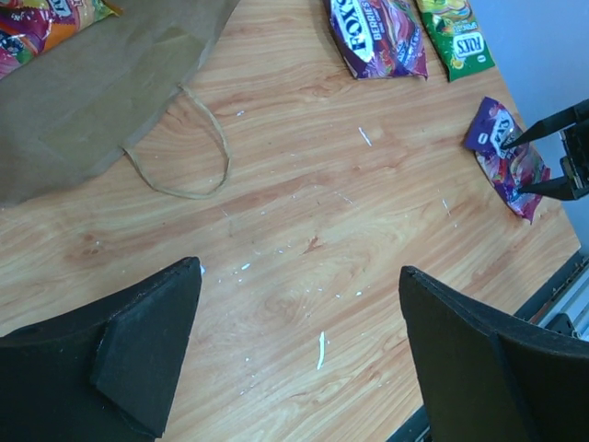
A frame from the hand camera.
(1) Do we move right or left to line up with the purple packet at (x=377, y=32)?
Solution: right
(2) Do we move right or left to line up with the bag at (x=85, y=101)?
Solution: left
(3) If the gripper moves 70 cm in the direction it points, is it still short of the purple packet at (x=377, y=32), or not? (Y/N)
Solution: N
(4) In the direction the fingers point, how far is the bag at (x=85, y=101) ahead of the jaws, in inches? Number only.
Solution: 6.8
